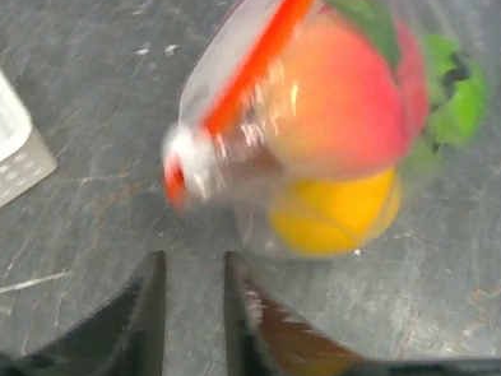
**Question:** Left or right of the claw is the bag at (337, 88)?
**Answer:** Right

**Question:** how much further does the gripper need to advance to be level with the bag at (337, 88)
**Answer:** Around 8.3 cm

